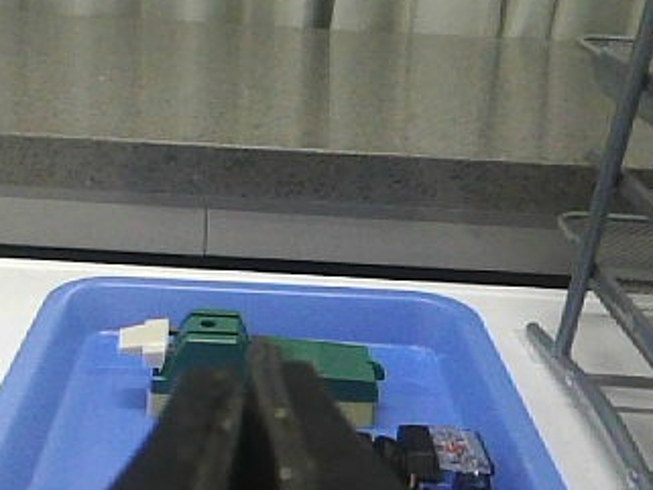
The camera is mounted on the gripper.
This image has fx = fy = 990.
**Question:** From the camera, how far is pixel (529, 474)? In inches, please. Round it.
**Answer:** 18 inches

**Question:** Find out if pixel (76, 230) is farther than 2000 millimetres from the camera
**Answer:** no

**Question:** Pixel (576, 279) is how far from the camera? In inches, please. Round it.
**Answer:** 23 inches

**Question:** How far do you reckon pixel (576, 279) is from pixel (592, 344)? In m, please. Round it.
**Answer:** 0.08 metres

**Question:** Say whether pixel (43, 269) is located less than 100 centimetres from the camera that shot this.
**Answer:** yes

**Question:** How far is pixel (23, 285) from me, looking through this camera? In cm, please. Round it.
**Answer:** 68 centimetres

